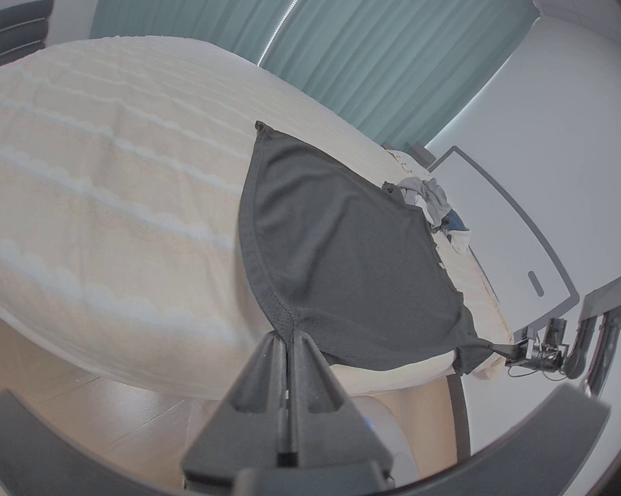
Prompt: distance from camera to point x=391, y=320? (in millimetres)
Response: around 246 millimetres

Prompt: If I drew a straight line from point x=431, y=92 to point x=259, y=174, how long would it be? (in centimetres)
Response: around 205.3 centimetres

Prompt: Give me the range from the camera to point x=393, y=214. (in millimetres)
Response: around 474 millimetres

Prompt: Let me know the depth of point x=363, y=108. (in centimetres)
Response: around 147.6 centimetres

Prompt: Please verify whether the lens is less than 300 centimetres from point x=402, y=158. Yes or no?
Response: yes

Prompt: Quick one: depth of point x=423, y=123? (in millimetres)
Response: around 1609 millimetres

